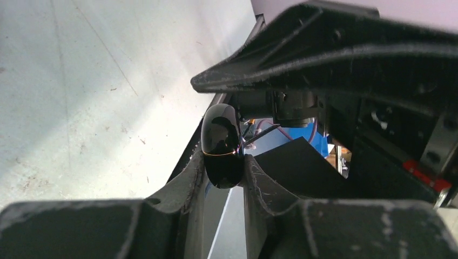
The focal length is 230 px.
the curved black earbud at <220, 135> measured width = 21 millimeters
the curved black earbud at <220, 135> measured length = 49 millimeters
